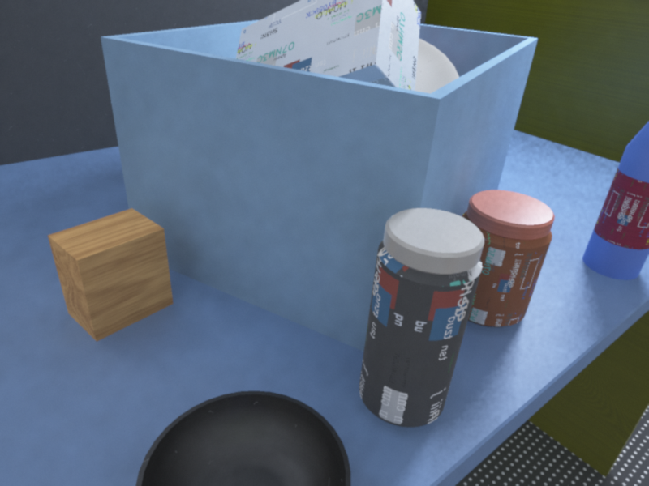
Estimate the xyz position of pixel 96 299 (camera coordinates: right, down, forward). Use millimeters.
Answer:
(-184, 46, 389)

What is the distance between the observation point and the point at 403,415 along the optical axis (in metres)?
0.34

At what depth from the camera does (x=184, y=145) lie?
1.363 ft

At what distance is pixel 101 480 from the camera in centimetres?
30.0

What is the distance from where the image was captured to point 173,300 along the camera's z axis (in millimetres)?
459

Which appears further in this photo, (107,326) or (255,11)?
(255,11)

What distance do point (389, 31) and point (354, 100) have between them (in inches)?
3.68

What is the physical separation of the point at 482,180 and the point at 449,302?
0.971ft

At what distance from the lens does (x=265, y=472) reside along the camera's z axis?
12.10 inches

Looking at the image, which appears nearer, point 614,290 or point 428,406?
point 428,406

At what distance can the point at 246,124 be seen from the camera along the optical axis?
37.3 centimetres

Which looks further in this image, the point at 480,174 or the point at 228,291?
the point at 480,174

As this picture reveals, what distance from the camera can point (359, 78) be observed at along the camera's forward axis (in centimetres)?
37.0

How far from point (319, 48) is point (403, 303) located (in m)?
0.23

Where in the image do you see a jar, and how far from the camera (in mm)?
[508, 253], 406 mm

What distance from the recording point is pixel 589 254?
0.56 meters

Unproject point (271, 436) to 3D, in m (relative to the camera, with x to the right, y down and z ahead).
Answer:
(-0.036, 0.130, 0.323)

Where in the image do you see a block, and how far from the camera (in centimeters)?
(113, 271), 39.1 centimeters

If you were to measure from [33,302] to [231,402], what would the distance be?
0.802ft
